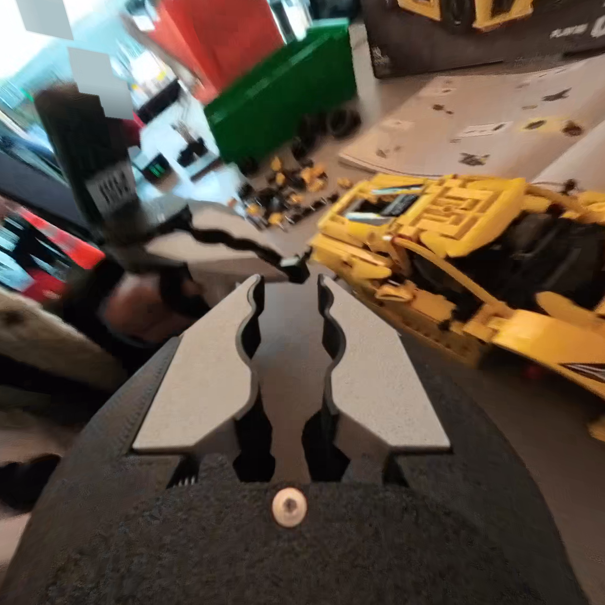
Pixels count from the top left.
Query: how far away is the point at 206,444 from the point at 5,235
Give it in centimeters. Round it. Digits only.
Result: 355
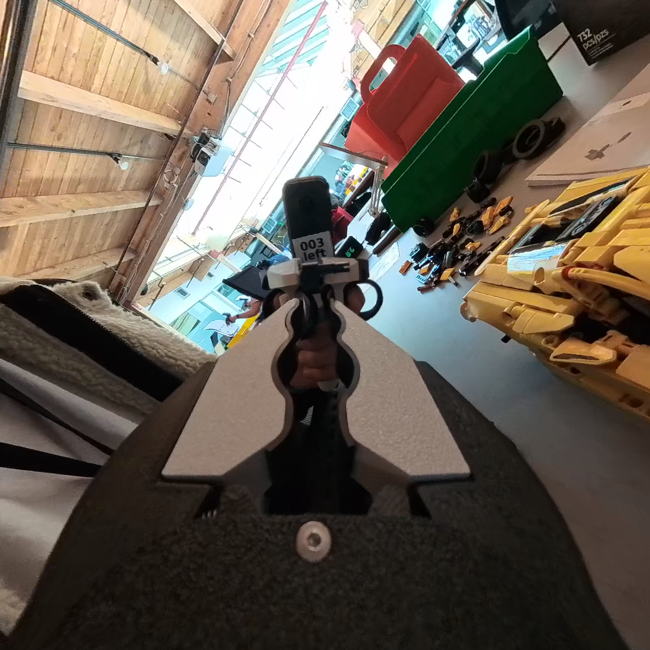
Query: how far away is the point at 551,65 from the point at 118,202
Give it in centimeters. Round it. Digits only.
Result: 499
